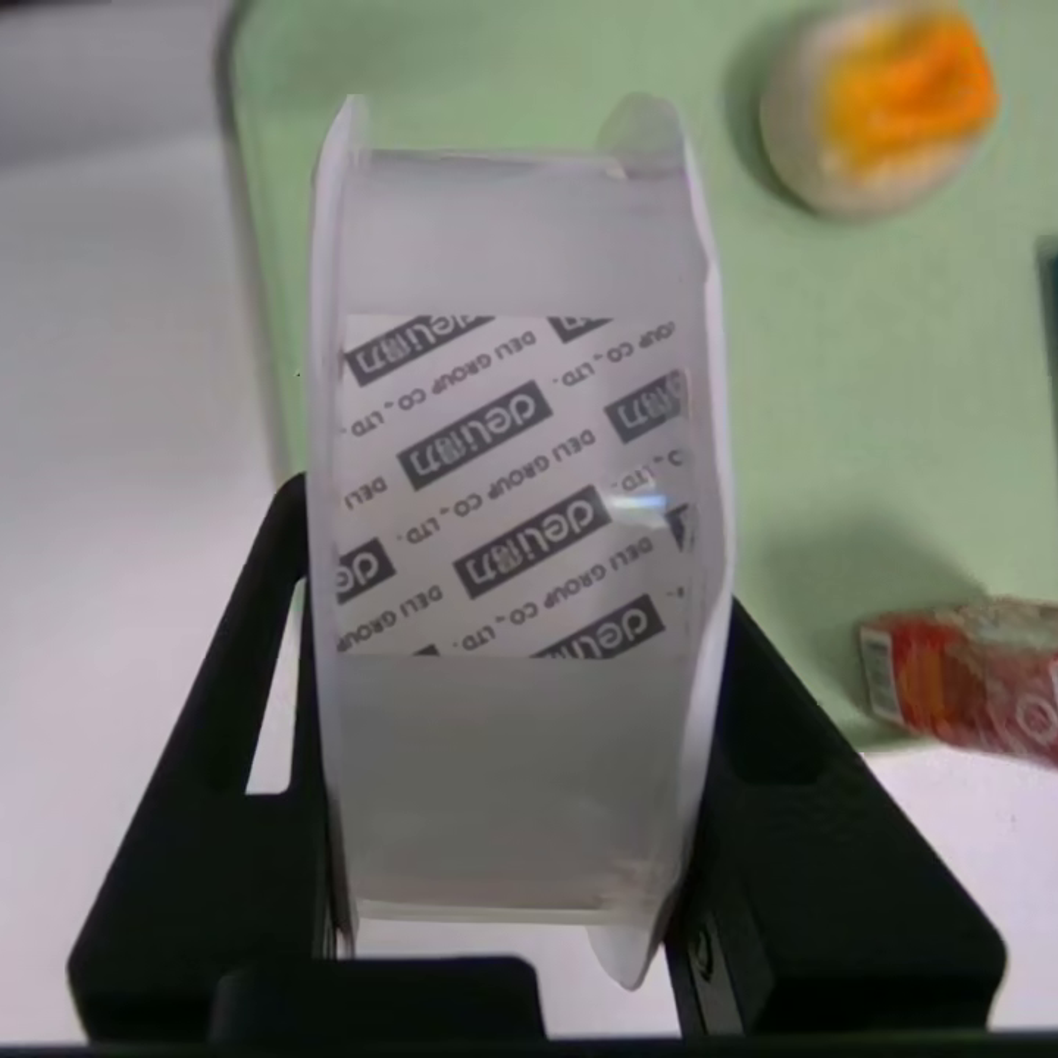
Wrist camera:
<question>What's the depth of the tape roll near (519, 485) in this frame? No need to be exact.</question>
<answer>8 centimeters</answer>
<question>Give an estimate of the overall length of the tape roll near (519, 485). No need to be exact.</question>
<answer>8 centimeters</answer>
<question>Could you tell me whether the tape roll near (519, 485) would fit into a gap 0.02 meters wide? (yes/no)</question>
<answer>No</answer>
